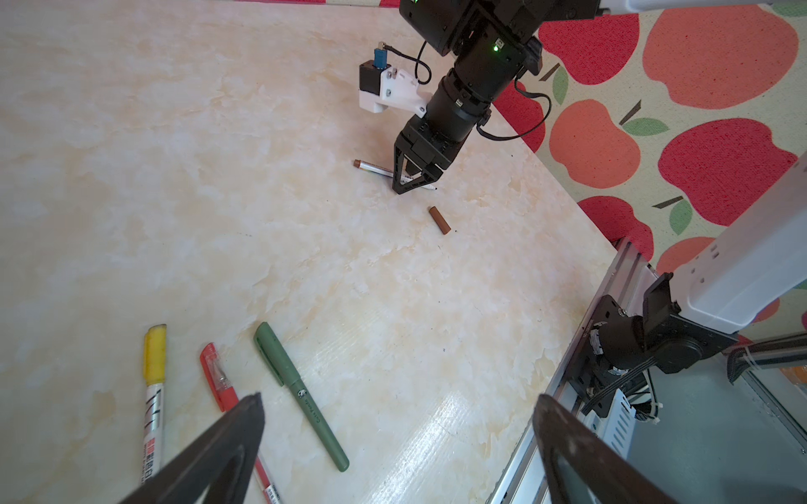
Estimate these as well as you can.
Taking leftward in the camera view as positive, is the sideways position of the white pen near (362, 165) minus that of the gripper negative or positive?
positive
If a horizontal line sweeps up the photo from its bottom edge, which would it touch first, the green pen near (270, 347) or the white pen near (362, 165)?
the green pen
Is the green pen near (270, 347) lost if only the left half of the frame is kept?
no
